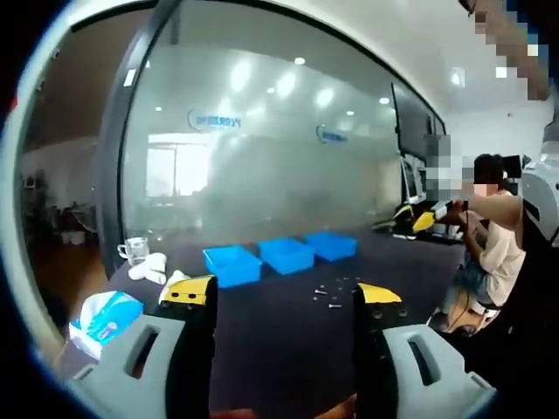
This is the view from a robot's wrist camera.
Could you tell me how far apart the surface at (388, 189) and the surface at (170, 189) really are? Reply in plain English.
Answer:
141.7 centimeters or so.
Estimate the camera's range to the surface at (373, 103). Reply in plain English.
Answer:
Somewhere near 118.0 centimeters.
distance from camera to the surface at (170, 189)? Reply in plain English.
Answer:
Somewhere near 62.6 centimeters.
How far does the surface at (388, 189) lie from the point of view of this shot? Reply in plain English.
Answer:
I'd estimate 128.8 centimeters.
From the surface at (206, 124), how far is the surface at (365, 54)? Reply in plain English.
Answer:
Somewhere around 156.6 centimeters.
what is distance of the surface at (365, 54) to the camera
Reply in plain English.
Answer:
Maybe 118.0 centimeters.
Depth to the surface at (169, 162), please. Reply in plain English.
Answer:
About 61.5 centimeters from the camera.
